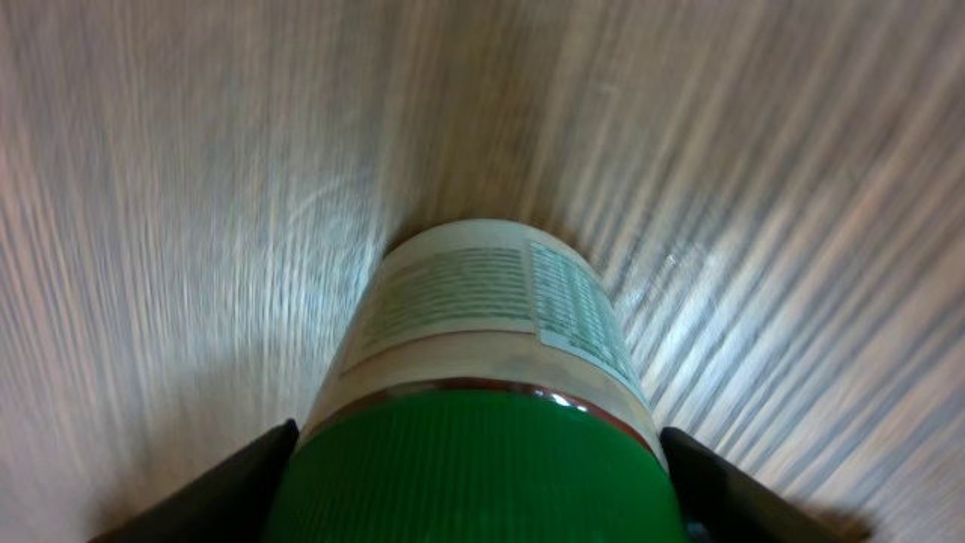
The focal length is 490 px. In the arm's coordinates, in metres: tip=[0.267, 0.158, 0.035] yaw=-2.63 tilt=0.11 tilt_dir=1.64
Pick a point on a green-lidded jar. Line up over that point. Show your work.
Green-lidded jar: at (483, 323)
Spot straight below the gripper: (486, 308)
Gap right in the image ≈ 0.001 m
Gap up in the image ≈ 0.028 m (as if seen from straight overhead; perspective puts the point's pixel below the landing spot)
Image right, in the arm's axes = (cos(yaw), sin(yaw)) = (cos(-2.63), sin(-2.63)) = (-0.872, -0.490)
Image up, in the arm's axes = (-sin(yaw), cos(yaw)) = (0.490, -0.872)
Move = gap right × image right + gap up × image up = 0.001 × (-0.872, -0.490) + 0.028 × (0.490, -0.872) = (0.013, -0.025) m
Target = tip + move = (0.267, 0.158) + (0.013, -0.025) = (0.280, 0.133) m
Distance to move = √(0.013² + (-0.025)²) = 0.028 m
Lined up before the move (within 0.02 m)? 0.028 ≥ 0.02, so no
